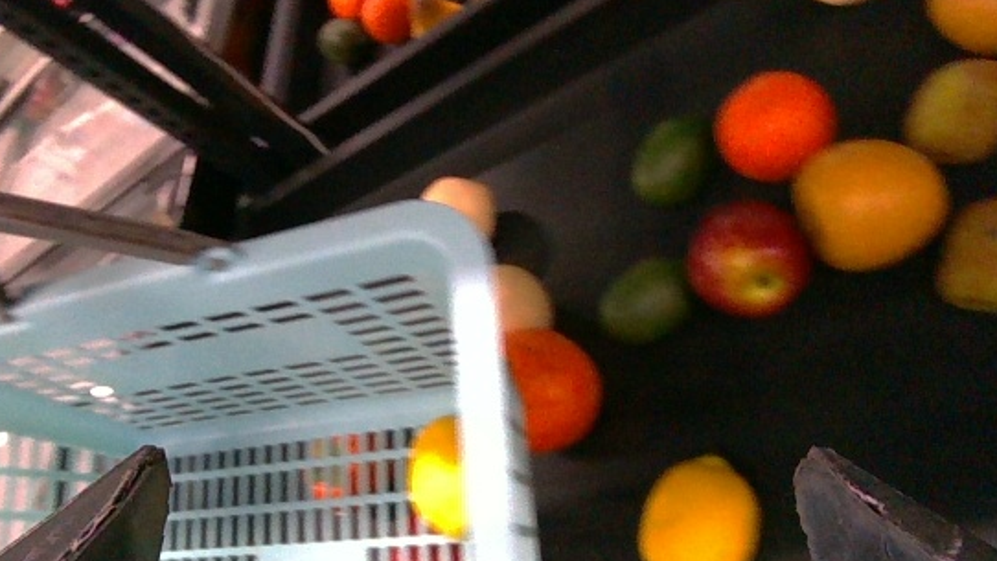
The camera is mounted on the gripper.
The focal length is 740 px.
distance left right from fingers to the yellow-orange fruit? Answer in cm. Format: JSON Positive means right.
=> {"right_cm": 16.6}
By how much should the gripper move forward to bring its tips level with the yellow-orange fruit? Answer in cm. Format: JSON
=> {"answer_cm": 24.9}
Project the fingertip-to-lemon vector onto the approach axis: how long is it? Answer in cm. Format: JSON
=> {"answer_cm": 26.1}
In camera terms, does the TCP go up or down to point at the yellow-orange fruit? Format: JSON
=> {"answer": "down"}
